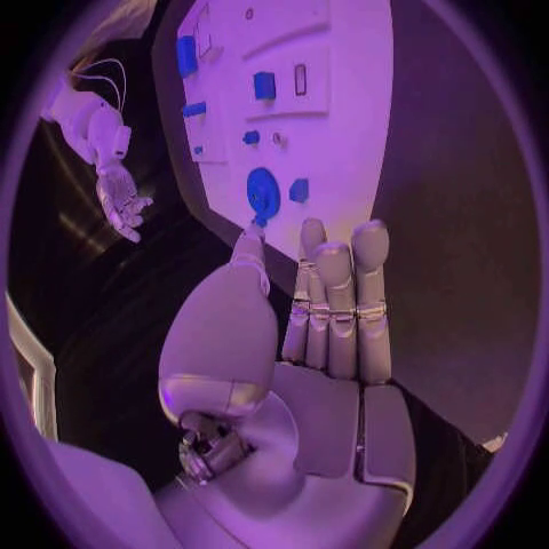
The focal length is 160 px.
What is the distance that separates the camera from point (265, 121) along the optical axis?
0.476 feet

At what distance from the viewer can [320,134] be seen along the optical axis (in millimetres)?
117

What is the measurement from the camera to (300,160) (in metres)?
0.15

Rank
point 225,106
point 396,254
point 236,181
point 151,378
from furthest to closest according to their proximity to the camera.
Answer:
1. point 151,378
2. point 236,181
3. point 225,106
4. point 396,254

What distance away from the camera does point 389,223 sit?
11.7 centimetres

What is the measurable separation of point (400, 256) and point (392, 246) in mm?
12

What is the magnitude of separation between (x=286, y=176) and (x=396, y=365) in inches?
10.61

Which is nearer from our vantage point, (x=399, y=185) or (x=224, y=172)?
(x=399, y=185)

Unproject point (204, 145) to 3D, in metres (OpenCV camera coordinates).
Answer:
(-0.137, -0.191, 0.229)

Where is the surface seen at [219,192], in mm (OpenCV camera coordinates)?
(-124, -138, 295)

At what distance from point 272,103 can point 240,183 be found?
0.418ft

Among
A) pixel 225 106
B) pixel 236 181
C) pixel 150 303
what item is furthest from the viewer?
pixel 150 303

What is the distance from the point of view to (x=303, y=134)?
127mm

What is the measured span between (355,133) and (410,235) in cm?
8.5

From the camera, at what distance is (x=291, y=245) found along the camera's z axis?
21.9cm

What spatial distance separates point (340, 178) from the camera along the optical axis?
0.13 meters

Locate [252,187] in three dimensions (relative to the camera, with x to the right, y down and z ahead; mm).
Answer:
(-35, -96, 196)

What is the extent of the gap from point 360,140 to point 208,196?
13.59 inches

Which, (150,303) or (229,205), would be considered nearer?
(229,205)

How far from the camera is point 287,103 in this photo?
4.39 inches

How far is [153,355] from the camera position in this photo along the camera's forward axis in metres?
0.45

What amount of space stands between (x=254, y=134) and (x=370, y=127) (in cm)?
13.1
